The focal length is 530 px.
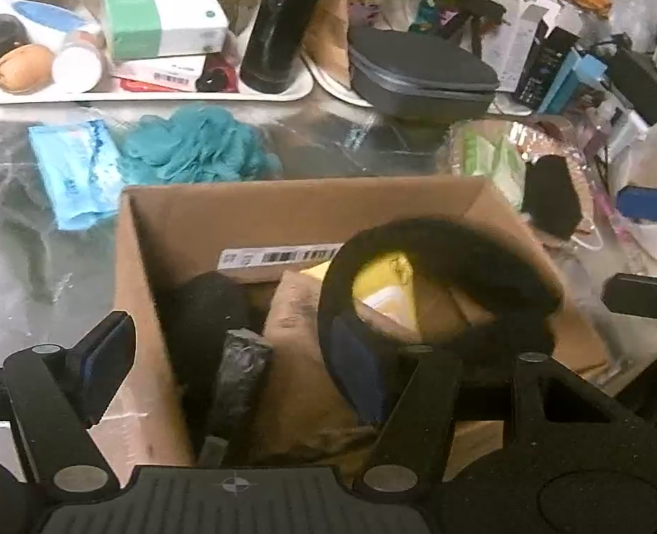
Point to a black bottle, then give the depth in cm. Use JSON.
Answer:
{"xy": [287, 1], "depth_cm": 52.4}

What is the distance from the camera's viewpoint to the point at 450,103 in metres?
0.644

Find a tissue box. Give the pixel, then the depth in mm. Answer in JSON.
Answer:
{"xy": [161, 20], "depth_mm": 489}

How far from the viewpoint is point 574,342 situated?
1.040 ft

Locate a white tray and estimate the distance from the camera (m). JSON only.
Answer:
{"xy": [139, 94], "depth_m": 0.516}

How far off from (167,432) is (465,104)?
1.954ft

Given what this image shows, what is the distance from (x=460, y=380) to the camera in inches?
3.86

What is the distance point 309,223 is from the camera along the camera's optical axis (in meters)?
0.316

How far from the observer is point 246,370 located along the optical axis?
0.239m

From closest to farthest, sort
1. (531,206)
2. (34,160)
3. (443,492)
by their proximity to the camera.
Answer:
(443,492)
(34,160)
(531,206)

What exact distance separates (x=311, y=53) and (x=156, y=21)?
9.52 inches

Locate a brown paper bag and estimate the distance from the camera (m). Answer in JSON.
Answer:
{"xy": [302, 354], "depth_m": 0.269}

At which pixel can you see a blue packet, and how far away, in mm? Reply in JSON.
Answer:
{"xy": [76, 170], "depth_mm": 425}

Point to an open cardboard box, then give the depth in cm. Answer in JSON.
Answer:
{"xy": [295, 220], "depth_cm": 30.8}

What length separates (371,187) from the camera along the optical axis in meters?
0.315

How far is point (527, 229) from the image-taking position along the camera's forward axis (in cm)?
34.6

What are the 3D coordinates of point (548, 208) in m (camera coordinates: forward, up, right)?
(0.617, 0.066, 0.280)

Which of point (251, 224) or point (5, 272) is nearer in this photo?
point (251, 224)

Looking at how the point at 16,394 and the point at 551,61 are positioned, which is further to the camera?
the point at 551,61

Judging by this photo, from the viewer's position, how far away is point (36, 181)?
420 mm

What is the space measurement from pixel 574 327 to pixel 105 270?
1.166 ft

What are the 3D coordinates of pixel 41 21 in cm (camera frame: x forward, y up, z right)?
(48.3, 27.9, -32.3)

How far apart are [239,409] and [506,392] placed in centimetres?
16.6
